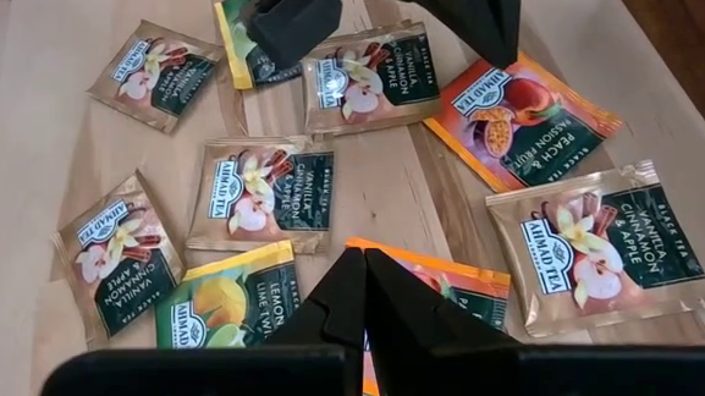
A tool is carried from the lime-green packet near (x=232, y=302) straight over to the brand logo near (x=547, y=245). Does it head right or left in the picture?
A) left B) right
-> B)
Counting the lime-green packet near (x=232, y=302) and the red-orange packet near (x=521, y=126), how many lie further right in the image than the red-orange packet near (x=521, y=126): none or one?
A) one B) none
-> B)
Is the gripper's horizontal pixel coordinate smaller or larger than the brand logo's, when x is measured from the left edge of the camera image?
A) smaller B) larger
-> A)
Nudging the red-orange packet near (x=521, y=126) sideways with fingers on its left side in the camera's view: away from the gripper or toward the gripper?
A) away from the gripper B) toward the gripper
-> A)
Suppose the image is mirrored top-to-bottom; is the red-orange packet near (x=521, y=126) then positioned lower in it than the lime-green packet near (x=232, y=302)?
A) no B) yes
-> B)
